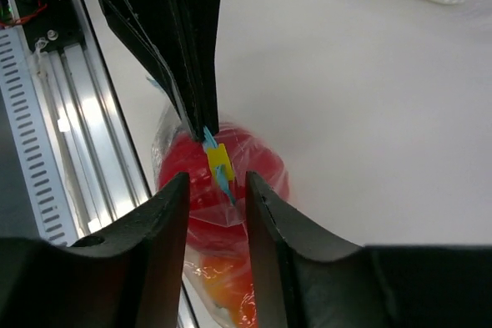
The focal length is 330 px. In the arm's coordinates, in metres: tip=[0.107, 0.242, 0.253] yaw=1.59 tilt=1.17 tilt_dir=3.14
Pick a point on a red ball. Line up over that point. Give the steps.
Red ball: at (217, 230)
Going straight down, the gripper lands at: (216, 177)
Gap right in the image: about 0.002 m
Gap up in the image: about -0.023 m
Image right, in the arm's axes = (cos(yaw), sin(yaw)) = (cos(1.59), sin(1.59)) = (-0.019, 1.000)
Image up, in the arm's axes = (-sin(yaw), cos(yaw)) = (-1.000, -0.019)
Move = gap right * image right + gap up * image up = 0.002 * (-0.019, 1.000) + (-0.023) * (-1.000, -0.019) = (0.023, 0.002) m
New position = tip + move = (0.107, 0.242) + (0.023, 0.002) = (0.130, 0.244) m
Length of the move = sqrt(0.023^2 + 0.002^2) = 0.023 m
Lined up to begin with (within 0.02 m)? 0.023 >= 0.02, so no
